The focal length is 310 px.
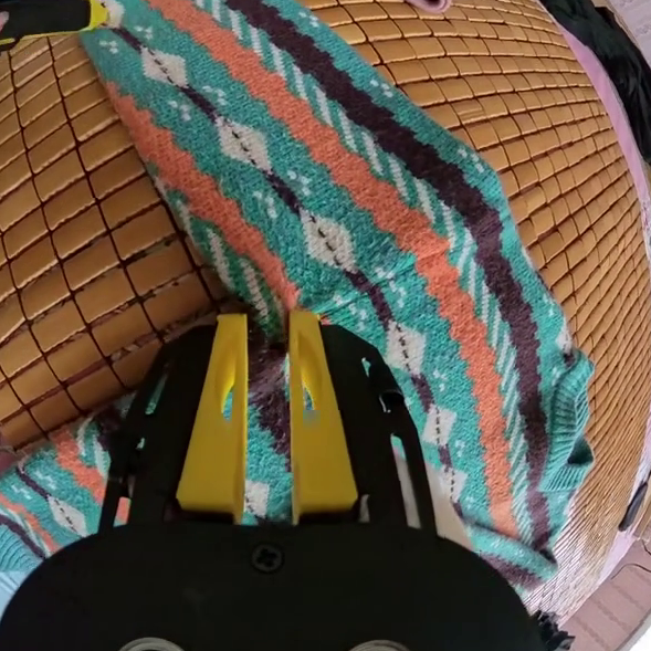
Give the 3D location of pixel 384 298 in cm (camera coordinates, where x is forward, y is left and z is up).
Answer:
(16.6, -3.2, 1.4)

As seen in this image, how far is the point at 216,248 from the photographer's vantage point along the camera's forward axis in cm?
14.4

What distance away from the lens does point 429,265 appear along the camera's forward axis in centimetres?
17.0

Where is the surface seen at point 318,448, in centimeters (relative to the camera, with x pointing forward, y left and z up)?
(7.3, 0.1, -3.0)

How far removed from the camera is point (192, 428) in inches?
2.79

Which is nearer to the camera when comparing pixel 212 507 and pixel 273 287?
pixel 212 507

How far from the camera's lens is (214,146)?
0.441ft

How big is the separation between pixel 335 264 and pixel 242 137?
0.08m

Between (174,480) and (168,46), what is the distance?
0.21m

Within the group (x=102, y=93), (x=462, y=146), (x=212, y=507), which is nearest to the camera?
(x=212, y=507)

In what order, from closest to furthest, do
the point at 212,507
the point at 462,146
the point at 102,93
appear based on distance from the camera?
the point at 212,507
the point at 102,93
the point at 462,146

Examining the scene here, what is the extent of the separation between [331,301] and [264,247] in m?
0.04

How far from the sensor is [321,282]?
0.509ft

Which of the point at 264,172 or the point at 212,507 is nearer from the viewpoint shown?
the point at 212,507

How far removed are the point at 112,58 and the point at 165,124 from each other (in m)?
0.07

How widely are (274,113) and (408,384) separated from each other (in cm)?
16.8

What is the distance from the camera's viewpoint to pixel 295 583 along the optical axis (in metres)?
0.04

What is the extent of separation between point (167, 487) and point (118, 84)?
0.646ft

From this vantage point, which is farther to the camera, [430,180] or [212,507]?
[430,180]

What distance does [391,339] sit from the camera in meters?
0.17

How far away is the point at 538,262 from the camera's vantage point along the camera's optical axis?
0.22 metres

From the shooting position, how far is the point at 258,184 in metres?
0.14

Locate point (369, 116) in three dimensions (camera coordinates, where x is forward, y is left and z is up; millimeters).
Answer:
(156, -30, 119)
